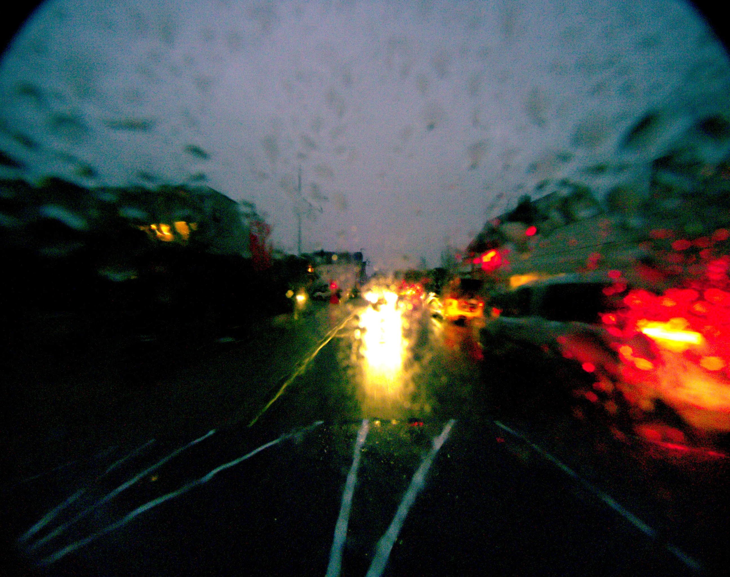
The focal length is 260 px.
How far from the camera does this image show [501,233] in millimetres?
29051

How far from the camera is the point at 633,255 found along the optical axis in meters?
10.0

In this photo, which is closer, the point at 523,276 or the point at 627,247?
the point at 627,247

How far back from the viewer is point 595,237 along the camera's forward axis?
11.7 meters

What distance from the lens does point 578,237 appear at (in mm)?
12649

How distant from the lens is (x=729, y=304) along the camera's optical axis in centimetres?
240

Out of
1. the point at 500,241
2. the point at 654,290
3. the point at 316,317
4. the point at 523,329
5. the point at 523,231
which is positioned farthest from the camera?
the point at 500,241

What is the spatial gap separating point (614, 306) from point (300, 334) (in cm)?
858

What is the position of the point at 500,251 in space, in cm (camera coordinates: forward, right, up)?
(2084, 1089, 324)

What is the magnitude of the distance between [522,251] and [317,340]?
16.1 meters

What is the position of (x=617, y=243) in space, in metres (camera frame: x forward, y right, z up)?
(10.59, 10.37, 1.96)

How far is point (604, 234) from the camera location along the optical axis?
1114 centimetres

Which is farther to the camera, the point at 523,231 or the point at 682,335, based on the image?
the point at 523,231

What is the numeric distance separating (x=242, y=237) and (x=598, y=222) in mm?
31751

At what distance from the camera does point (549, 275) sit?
13.3m

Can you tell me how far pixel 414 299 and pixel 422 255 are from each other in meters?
8.39

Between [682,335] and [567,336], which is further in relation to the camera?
[567,336]

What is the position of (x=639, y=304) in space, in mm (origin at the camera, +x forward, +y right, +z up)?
(2637, 2808, -133)

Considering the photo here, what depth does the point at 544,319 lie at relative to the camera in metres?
3.94

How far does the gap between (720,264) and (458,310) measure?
775 centimetres

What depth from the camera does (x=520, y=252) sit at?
1799 centimetres

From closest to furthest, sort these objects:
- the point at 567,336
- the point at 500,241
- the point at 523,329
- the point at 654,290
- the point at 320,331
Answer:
the point at 654,290
the point at 567,336
the point at 523,329
the point at 320,331
the point at 500,241

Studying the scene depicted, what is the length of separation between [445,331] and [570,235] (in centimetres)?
907
